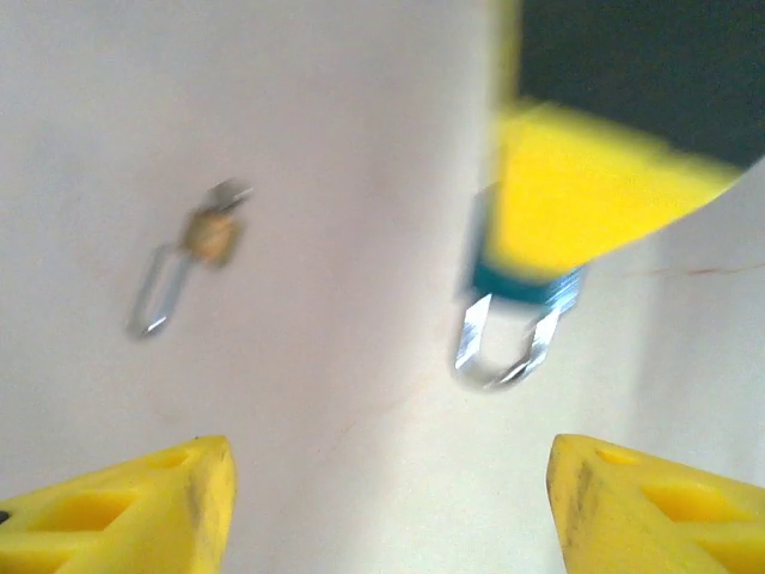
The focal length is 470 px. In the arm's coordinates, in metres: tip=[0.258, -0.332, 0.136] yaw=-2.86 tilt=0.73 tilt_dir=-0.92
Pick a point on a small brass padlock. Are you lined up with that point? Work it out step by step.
Small brass padlock: at (213, 230)
Going straight down, the gripper lands at: (474, 424)
Gap right in the picture ≈ -0.129 m
Gap up in the picture ≈ 0.099 m
Picture right, in the arm's axes = (cos(yaw), sin(yaw)) = (cos(-2.86), sin(-2.86)) = (-0.961, -0.278)
Picture up, in the arm's axes = (-sin(yaw), cos(yaw)) = (0.278, -0.961)
Move = gap right · picture right + gap up · picture up = -0.129 · (-0.961, -0.278) + 0.099 · (0.278, -0.961) = (0.151, -0.059) m
Target = tip + move = (0.258, -0.332) + (0.151, -0.059) = (0.409, -0.391) m
Length of the move = √(0.151² + (-0.059)²) = 0.162 m
Lined up (within 0.02 m)? 0.162 ≥ 0.02, so no
